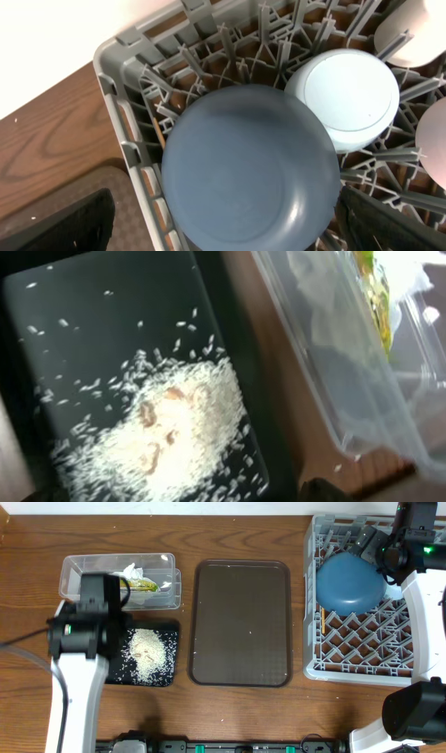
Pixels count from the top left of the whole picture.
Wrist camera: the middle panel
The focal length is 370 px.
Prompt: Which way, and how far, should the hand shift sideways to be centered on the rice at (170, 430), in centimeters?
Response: 1.0 left

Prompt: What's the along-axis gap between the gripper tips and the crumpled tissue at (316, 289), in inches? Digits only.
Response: 8.3

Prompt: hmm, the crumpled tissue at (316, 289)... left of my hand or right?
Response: right

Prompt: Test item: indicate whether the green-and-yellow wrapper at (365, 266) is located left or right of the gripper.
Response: right

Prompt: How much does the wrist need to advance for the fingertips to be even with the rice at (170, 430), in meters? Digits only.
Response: 0.179

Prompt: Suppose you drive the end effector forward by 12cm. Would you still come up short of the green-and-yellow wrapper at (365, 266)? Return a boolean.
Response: True

